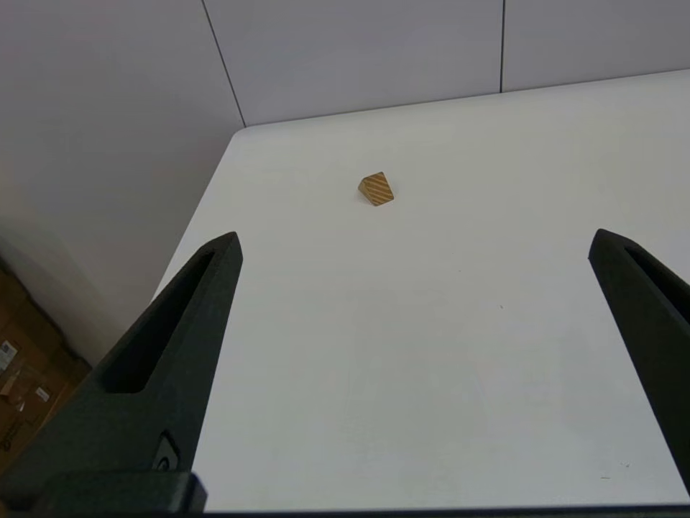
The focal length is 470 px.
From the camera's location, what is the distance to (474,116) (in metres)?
0.64

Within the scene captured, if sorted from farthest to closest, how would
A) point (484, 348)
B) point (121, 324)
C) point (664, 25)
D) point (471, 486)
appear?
point (121, 324) → point (664, 25) → point (484, 348) → point (471, 486)

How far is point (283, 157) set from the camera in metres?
0.64

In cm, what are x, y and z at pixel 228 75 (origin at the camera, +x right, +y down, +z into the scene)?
(-16.5, -26.3, 68.4)

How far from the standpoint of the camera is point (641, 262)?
99mm

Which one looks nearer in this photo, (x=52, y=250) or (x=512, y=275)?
(x=512, y=275)

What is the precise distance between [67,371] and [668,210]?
126.7 centimetres

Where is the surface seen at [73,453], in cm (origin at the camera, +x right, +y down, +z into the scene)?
(-3.7, 2.6, 6.6)

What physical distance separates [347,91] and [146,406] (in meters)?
0.68

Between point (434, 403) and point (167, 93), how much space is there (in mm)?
605

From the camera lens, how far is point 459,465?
28.3 centimetres

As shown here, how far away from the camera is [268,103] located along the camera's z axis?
27.94 inches

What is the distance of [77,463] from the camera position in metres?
0.06

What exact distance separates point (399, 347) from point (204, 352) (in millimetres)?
281

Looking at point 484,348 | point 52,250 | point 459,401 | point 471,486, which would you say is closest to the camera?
point 471,486

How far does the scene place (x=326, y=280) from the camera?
0.43 meters

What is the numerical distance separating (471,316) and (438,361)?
5.2 centimetres

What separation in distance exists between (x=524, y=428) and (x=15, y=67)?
0.79m

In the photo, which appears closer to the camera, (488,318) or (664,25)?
(488,318)

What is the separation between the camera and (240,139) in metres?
0.70

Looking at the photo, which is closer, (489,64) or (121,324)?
(489,64)

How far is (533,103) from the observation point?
63.8 cm

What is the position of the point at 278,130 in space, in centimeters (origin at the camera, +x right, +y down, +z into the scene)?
(-9.7, -19.1, 70.4)
